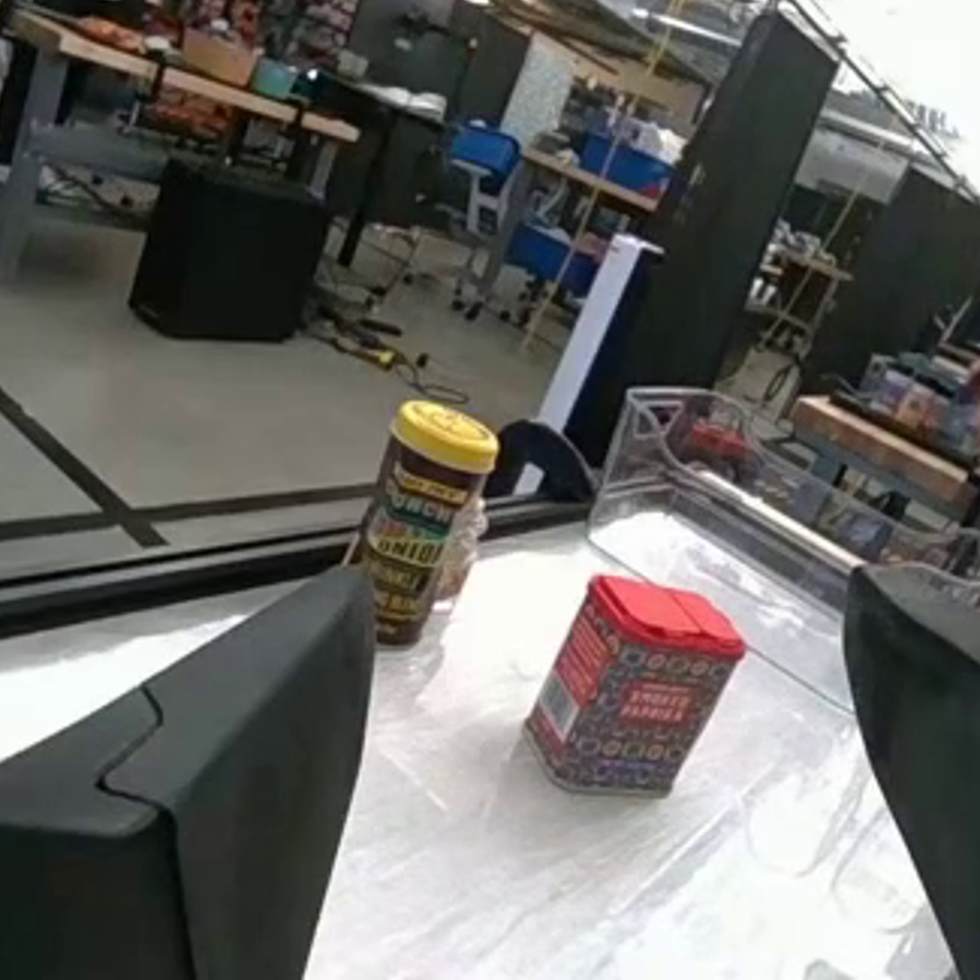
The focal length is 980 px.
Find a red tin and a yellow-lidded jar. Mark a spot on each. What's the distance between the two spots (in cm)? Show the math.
Red tin: at (631, 686), depth ≈ 40.1 cm
Yellow-lidded jar: at (429, 523), depth ≈ 43.8 cm
Difference in the image plane ≈ 10.8 cm
Depth difference = 43.8 − 40.1 = 3.7 cm
Total distance = √(difference in the image plane² + depth difference²) = √(10.8² + 3.7²) = 11.4 cm
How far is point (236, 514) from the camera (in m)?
2.441
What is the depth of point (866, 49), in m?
4.910
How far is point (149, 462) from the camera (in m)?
2.493
